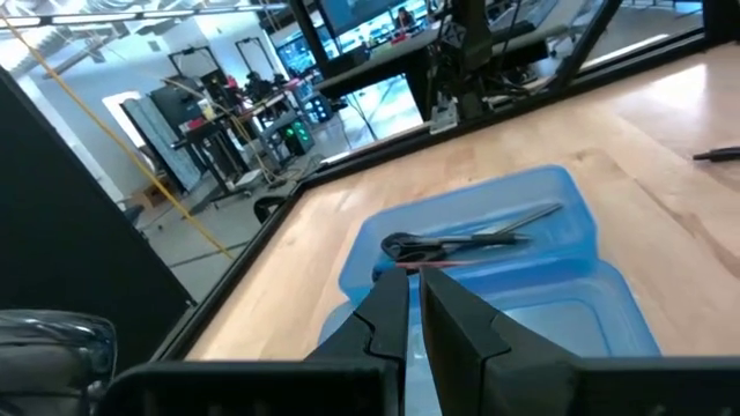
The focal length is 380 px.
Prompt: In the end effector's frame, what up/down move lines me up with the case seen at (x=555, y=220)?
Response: Down: 7.2 centimeters.

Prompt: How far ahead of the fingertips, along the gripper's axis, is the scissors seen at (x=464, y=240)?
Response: 24.0 centimeters.

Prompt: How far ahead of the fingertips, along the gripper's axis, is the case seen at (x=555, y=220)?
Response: 23.2 centimeters.

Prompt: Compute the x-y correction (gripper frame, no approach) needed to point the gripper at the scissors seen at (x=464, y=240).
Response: Right: 7.8 centimeters, down: 9.7 centimeters.

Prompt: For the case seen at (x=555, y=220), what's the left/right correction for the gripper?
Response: Right: 16.1 centimeters.

